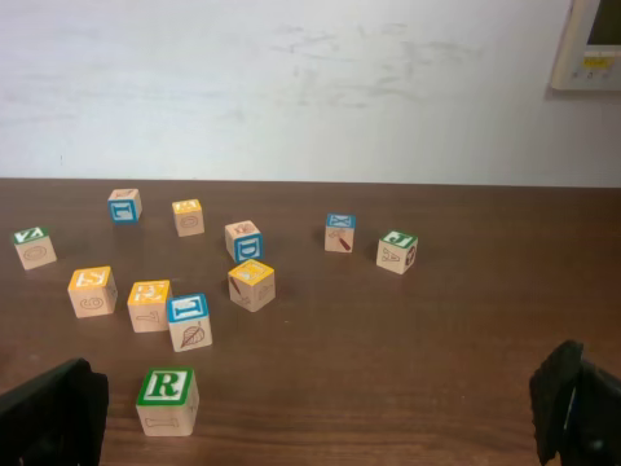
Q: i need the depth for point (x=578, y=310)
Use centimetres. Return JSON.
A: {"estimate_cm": 38.8}
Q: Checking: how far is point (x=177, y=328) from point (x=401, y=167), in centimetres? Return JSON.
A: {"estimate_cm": 42.0}
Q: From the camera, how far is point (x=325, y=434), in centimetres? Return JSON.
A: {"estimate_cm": 27.2}
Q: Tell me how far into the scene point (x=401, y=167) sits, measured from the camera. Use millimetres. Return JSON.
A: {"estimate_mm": 622}
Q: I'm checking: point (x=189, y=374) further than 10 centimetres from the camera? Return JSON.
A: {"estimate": true}
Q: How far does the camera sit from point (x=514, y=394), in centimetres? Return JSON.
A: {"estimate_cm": 30.4}
